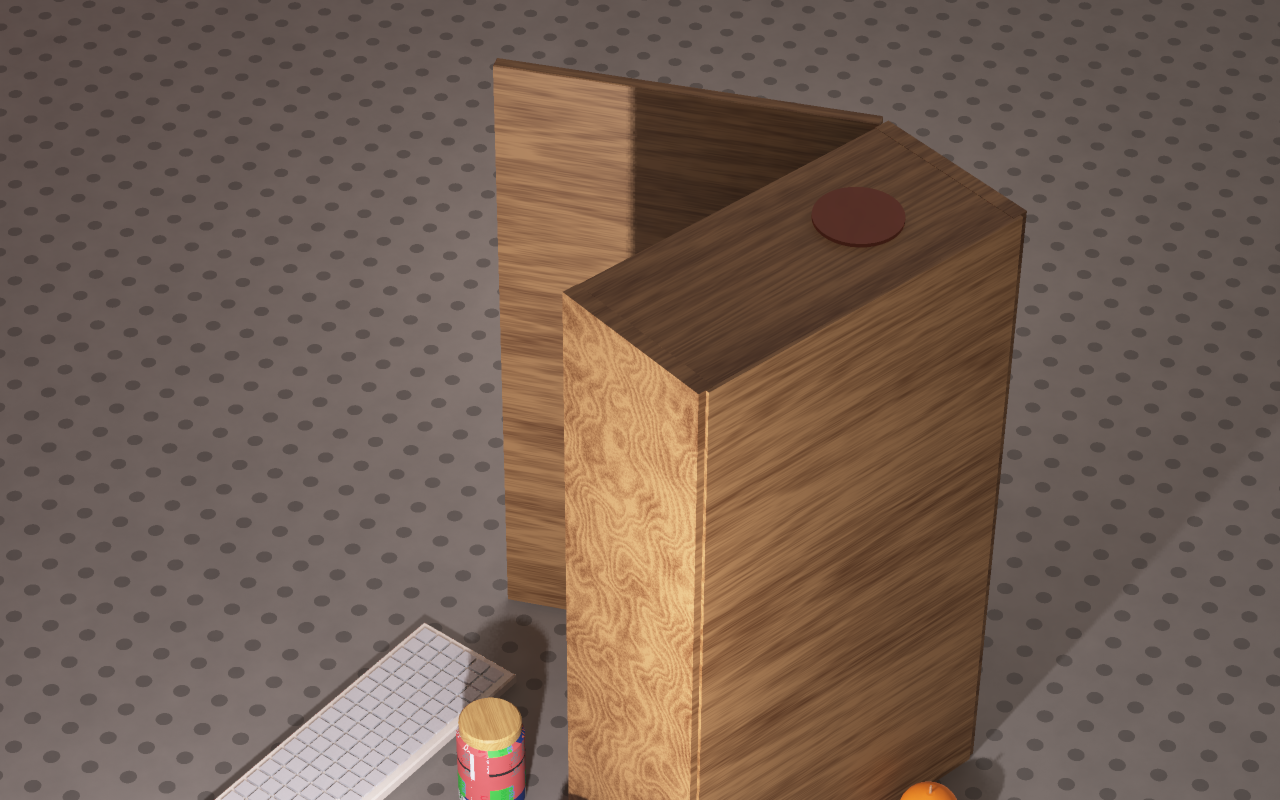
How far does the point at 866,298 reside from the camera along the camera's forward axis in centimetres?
301.9

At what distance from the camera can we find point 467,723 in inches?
136.03

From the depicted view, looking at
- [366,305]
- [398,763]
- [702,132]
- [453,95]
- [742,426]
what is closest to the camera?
[742,426]

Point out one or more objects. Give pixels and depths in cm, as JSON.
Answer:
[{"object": "keyboard", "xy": [378, 725], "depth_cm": 359.0}]

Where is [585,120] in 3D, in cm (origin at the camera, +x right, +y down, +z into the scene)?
(-5.3, -27.0, 330.1)

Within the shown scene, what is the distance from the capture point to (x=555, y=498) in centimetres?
363.6

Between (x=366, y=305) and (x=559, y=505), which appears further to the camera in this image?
(x=366, y=305)

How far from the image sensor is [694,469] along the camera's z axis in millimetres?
2977

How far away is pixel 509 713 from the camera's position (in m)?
3.466

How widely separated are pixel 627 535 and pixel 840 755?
1.352ft

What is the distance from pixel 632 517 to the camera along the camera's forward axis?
3.100 m

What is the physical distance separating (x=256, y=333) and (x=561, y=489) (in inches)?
24.90

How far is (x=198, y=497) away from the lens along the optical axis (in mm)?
3879

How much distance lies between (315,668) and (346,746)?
139 millimetres

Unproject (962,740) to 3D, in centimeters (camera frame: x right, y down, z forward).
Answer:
(33.5, 35.4, 354.6)

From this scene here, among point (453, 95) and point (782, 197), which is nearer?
point (782, 197)

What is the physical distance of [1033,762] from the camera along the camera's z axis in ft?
11.725

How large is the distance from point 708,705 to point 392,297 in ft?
3.674
